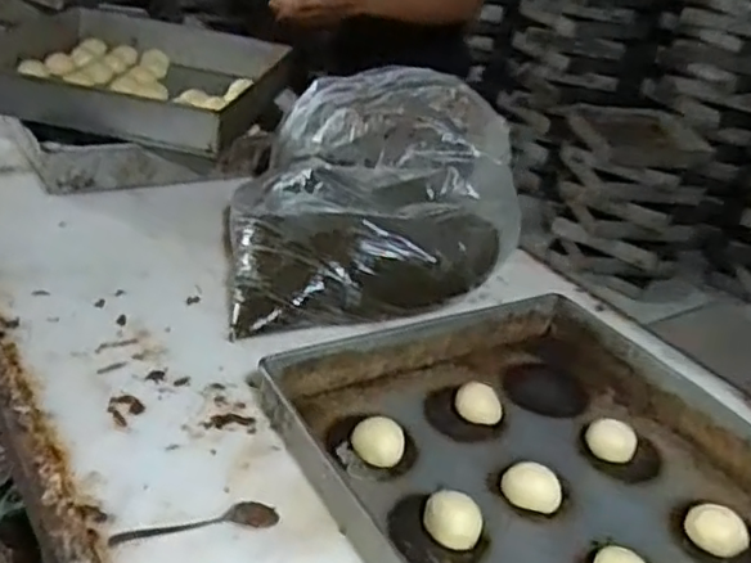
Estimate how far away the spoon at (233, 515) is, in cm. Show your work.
Edges: (109, 538), (279, 517)
Physical size parallel to the image plane ≈ 14.1 cm
Size in the image = √((279 - 109)² + (538 - 517)²) = 171 px
Focal length ≈ 790 px
Depth = focal length × physical size / size in the image = 790 × 14.1 / 171 = 65.1 cm
